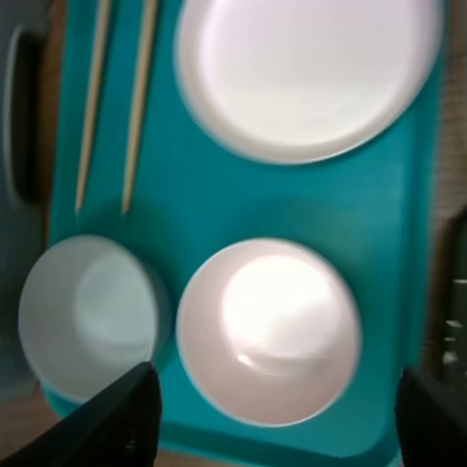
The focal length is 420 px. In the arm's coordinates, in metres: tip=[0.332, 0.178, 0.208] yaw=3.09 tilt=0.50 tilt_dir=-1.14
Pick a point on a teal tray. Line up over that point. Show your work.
Teal tray: at (345, 205)
Going straight down, the gripper lands at: (350, 285)
Error right in the image ≈ -0.004 m
Error up in the image ≈ 0.058 m
Image right, in the arm's axes = (cos(yaw), sin(yaw)) = (cos(3.09), sin(3.09)) = (-0.999, 0.052)
Image up, in the arm's axes = (-sin(yaw), cos(yaw)) = (-0.052, -0.999)
Move = error right × image right + error up × image up = -0.004 × (-0.999, 0.052) + 0.058 × (-0.052, -0.999) = (0.001, -0.058) m
Goal = tip + move = (0.332, 0.178) + (0.001, -0.058) = (0.333, 0.120) m
Length of the move = √(0.001² + (-0.058)²) = 0.058 m
Lined up already (within 0.02 m)? 0.058 ≥ 0.02, so no
